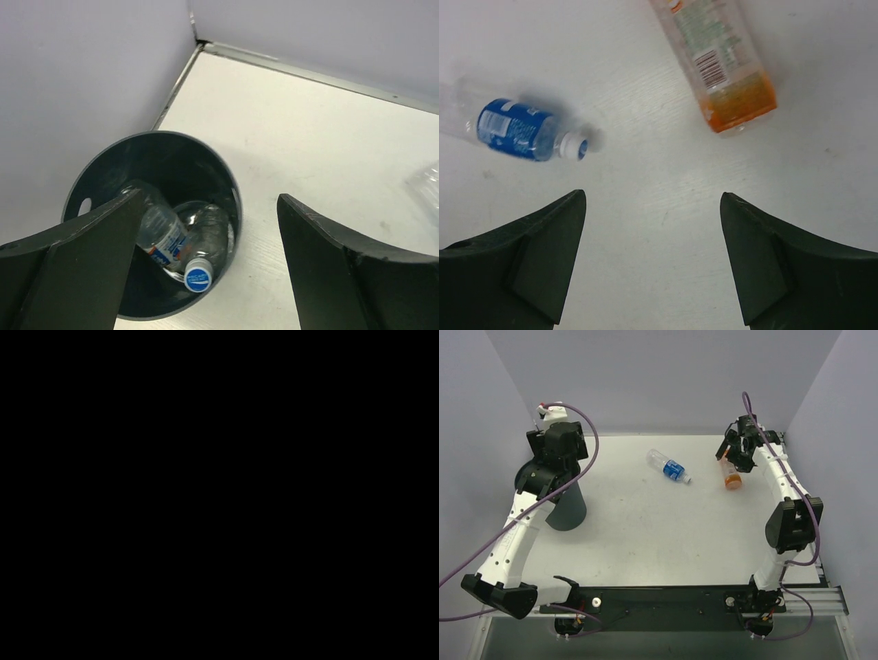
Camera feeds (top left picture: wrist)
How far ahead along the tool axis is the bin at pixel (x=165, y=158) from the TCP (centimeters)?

15.0 cm.

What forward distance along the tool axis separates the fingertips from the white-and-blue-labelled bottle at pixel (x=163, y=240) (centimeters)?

5.6 cm.

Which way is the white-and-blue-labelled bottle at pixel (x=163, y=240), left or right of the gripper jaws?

Left.

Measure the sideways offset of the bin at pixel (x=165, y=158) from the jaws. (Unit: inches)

Left: 2.6 in.

